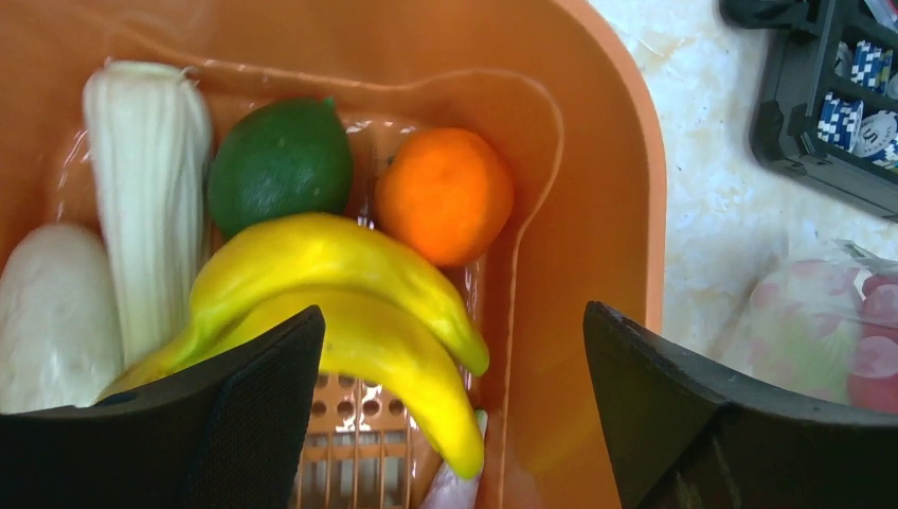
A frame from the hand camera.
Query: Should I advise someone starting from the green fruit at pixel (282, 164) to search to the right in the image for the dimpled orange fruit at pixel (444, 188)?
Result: Yes
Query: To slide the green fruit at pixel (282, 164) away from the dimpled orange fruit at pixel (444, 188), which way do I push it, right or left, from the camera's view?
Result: Left
